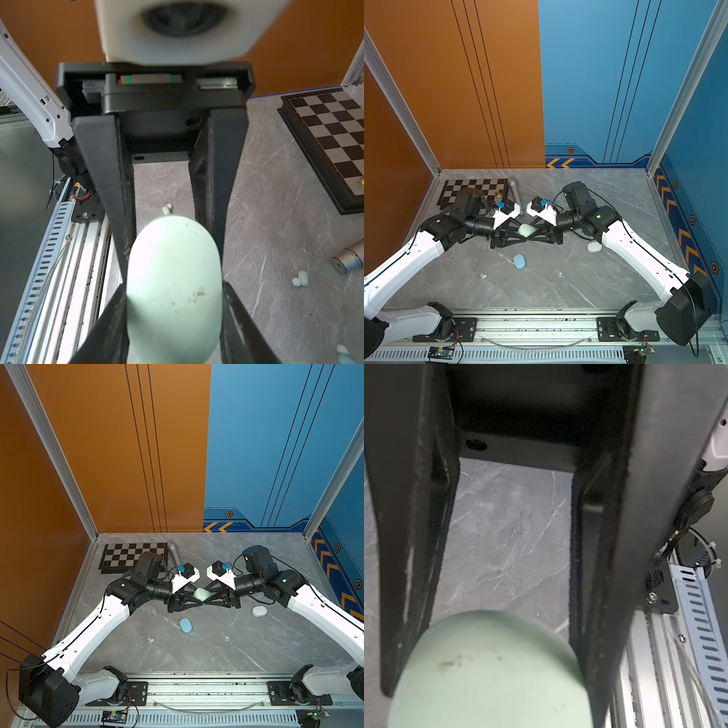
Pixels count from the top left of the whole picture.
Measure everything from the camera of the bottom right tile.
additional distance the point at [474, 553] beyond the point at [422, 431] (m) ... 0.374
the point at [478, 385] distance from the point at [722, 522] (m) ... 0.582
range the point at [701, 632] to the point at [498, 676] (m) ... 0.449
camera-nearest of the point at [701, 632] and the point at [478, 385] ... point at [478, 385]
the point at [397, 559] camera range (m) ... 0.082
the point at [722, 522] or the point at [498, 676] in front ... point at [498, 676]
